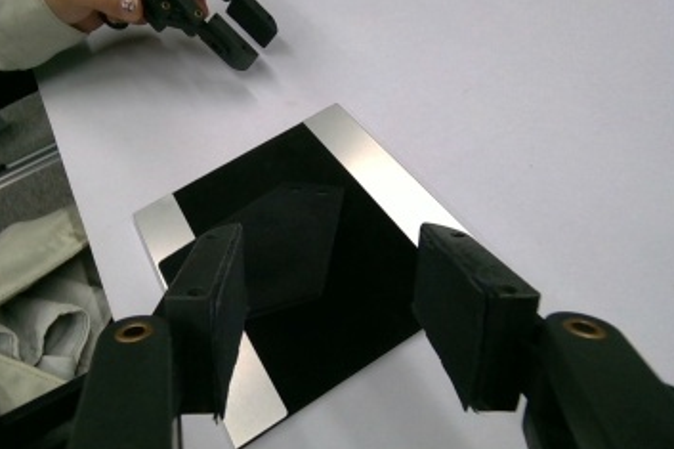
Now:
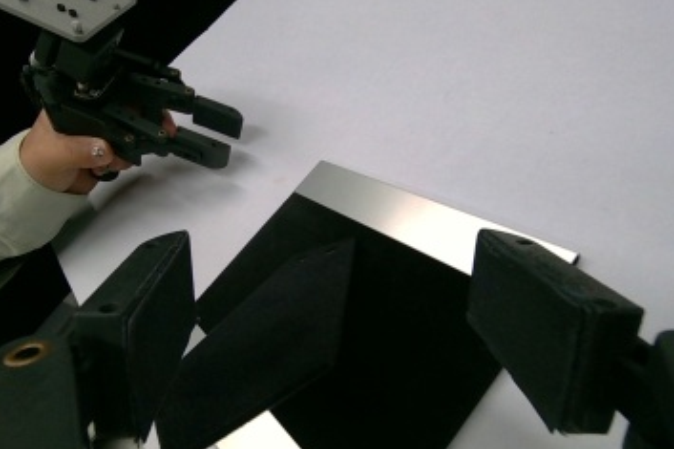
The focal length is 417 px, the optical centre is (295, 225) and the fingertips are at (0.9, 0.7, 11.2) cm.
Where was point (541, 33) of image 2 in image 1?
[565, 71]
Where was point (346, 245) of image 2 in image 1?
[337, 192]
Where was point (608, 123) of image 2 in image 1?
[574, 176]
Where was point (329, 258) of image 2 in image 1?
[321, 199]
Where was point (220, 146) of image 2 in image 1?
[248, 50]
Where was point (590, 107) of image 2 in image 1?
[569, 158]
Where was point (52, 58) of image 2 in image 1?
out of view
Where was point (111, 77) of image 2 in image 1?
out of view
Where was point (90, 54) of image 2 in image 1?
out of view
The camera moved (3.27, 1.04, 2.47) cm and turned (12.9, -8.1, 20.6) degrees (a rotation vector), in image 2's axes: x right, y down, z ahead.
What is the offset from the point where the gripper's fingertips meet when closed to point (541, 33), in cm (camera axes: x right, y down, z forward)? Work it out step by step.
In image 1: (565, 71)
Lens distortion: small
Without the rotation = (565, 71) rotated by (-12.9, 8.1, -20.6) degrees = (570, 66)
Parallax in y = 66 - 33 = 33 px
Pixels from centre = 66 - 225 = -159 px
Depth = (focal length * move down - pixels from centre * move ahead) / parallax = (417 * 1.04 - (-159) * 2.47) / 33 = (433.68 - (-392.73)) / 33 = 826.41 / 33 = 25.0 cm
Right of the camera ~ 14.9 cm
Down from the camera ~ -11.7 cm
From the fingertips = (right, down, depth) - fingertips = (14.9, -11.7, 25.0) - (0.9, 0.7, 11.2) = (14.0, -12.4, 13.8) cm
If I closed now, would that point be between the fingertips? no
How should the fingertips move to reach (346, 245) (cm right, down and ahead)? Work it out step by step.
In image 1: (337, 192)
Lens distortion: small
Without the rotation = (337, 192) rotated by (-12.9, 8.1, -20.6) degrees = (399, 261)
Parallax in x = 399 - 346 = 53 px
Pixels from centre = 399 - 295 = 104 px
Depth = (focal length * move right - pixels from centre * move ahead) / parallax = (417 * 3.27 - 104 * 2.47) / 53 = (1363.59 - 256.88) / 53 = 1106.71 / 53 = 20.9 cm
Right of the camera = (x - centre x) * depth / focal length = (346 - 295) * 20.9 / 417 = 2.6 cm
Down from the camera = (y - centre y) * depth / focal length = (245 - 225) * 20.9 / 417 = 1.0 cm
From the fingertips = (right, down, depth) - fingertips = (2.6, 1.0, 20.9) - (0.9, 0.7, 11.2) = (1.7, 0.3, 9.7) cm
If I closed now, would that point be between the fingertips? no
